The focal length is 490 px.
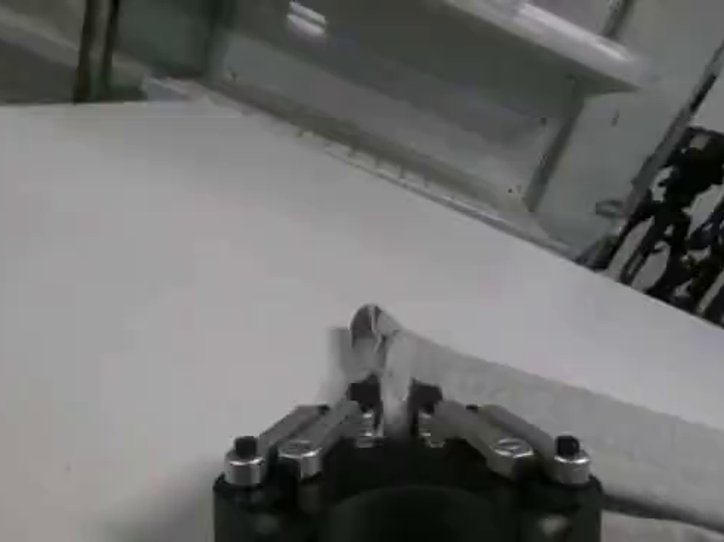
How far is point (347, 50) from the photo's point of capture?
99.2 cm

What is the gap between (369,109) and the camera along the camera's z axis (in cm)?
103.6

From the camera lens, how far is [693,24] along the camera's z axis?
803 millimetres

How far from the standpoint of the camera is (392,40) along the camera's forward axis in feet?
3.174

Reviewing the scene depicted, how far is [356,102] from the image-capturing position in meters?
1.038

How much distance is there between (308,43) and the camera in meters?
0.995

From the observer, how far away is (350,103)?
3.409 feet
